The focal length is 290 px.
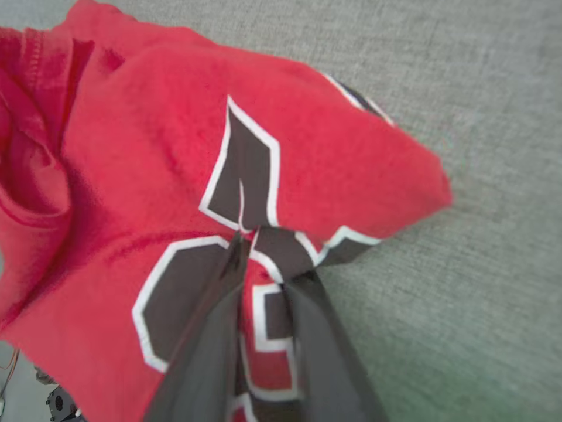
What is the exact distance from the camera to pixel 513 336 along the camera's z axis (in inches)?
3.00

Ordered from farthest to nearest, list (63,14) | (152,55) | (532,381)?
(63,14), (152,55), (532,381)

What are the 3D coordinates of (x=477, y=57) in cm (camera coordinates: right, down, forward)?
(5.5, -4.3, 8.4)

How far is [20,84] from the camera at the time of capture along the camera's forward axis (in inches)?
4.61

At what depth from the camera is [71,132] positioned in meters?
0.116

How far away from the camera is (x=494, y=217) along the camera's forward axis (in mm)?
79

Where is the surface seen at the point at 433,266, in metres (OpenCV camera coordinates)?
(0.042, 0.016, 0.084)

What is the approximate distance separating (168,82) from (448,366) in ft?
0.410

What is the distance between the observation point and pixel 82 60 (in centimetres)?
12.2

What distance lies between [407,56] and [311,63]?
0.031 m

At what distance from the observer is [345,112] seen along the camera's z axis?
0.248ft

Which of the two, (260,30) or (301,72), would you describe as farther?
(260,30)

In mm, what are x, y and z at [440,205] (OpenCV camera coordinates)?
(40, -1, 76)

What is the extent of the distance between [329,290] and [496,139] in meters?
0.063

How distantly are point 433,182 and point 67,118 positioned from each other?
0.147 metres

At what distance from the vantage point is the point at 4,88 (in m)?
0.111

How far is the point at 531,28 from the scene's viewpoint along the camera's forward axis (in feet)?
0.261

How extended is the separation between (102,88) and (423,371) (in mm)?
150

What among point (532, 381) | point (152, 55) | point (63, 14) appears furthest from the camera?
point (63, 14)

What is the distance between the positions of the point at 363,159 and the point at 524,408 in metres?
0.074

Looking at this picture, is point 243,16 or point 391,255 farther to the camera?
point 243,16

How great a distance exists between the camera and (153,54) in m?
0.101
